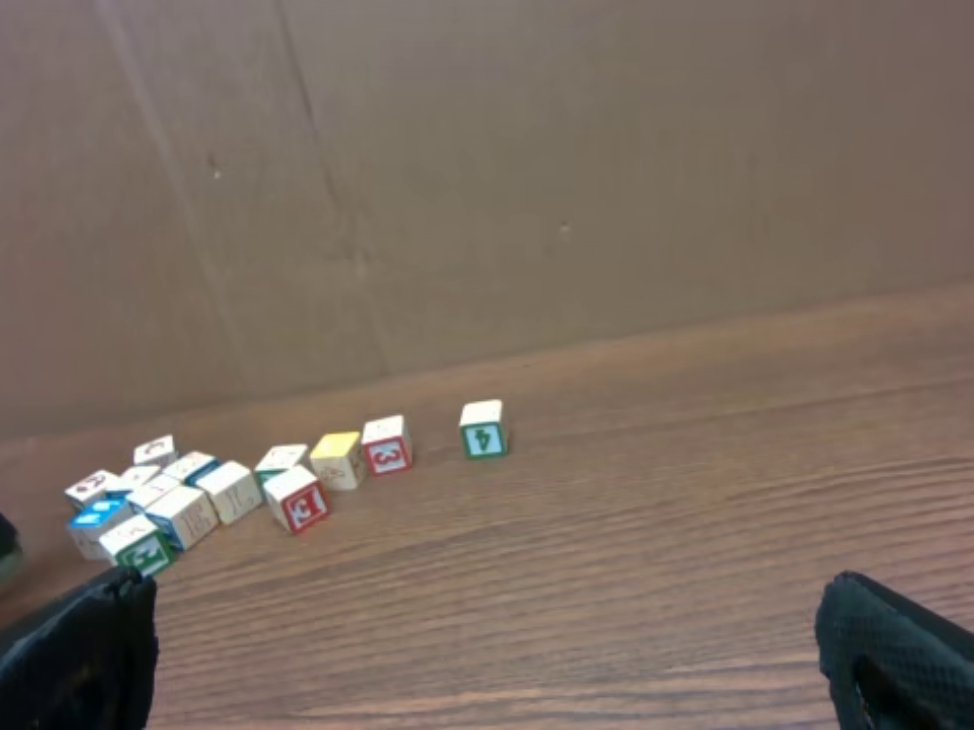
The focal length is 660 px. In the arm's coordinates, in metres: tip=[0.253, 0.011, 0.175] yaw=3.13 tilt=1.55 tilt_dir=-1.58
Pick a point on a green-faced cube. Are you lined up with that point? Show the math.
Green-faced cube: at (483, 436)
Where the gripper would land if lowered vertically: below the image
Error right in the image: about -0.052 m
Error up in the image: about 0.336 m
Image right, in the arm's axes = (cos(yaw), sin(yaw)) = (cos(3.13), sin(3.13)) = (-1.000, 0.012)
Image up, in the arm's axes = (-sin(yaw), cos(yaw)) = (-0.012, -1.000)
Move = error right * image right + error up * image up = -0.052 * (-1.000, 0.012) + 0.336 * (-0.012, -1.000) = (0.048, -0.337) m
Target = tip + move = (0.253, 0.011) + (0.048, -0.337) = (0.301, -0.326) m
Distance to move = sqrt(0.048^2 + (-0.337)^2) = 0.340 m
Lined up (within 0.02 m)? 0.340 >= 0.02, so no
